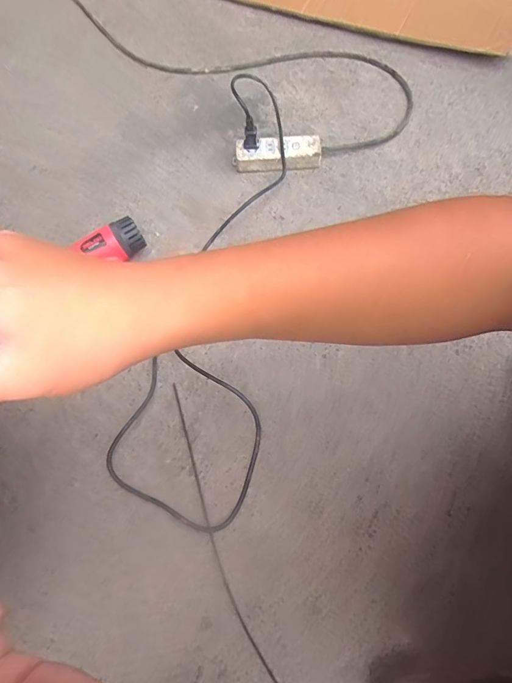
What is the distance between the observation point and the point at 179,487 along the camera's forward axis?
553mm

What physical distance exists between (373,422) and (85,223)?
22.90 inches

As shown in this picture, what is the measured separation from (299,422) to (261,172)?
458 millimetres

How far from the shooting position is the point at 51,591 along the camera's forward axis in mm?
503

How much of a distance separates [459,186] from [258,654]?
78.4 cm

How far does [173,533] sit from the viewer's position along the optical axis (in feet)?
1.74

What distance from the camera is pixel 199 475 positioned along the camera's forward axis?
55.6 cm

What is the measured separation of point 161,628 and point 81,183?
71.4cm

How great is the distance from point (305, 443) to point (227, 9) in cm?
95.7

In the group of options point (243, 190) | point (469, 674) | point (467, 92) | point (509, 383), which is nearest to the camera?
point (469, 674)

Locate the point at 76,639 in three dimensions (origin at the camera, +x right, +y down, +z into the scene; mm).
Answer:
(-213, 353, 483)

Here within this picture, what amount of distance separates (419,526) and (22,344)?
0.52 metres

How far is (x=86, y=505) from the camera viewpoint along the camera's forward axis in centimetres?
54.3

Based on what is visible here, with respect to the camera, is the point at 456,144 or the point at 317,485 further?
the point at 456,144

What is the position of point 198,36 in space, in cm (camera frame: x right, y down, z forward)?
(-12.5, -66.3, 88.7)

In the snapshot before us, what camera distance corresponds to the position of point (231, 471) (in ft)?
1.82

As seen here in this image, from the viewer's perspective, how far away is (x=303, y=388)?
1.945 ft

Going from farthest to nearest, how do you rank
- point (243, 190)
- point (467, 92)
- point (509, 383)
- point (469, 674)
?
point (467, 92)
point (243, 190)
point (509, 383)
point (469, 674)

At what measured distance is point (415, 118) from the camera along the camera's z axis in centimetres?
81.1

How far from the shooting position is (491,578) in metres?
0.51

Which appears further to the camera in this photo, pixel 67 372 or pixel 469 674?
pixel 469 674

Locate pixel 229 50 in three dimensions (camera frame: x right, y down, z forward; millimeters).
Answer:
(-58, -635, 891)

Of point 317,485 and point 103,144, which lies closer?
point 317,485
